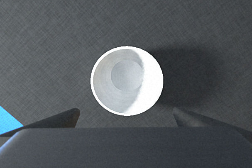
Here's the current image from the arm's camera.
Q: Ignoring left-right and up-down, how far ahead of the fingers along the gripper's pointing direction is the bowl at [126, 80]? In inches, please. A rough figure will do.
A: 5 in in the pointing direction.
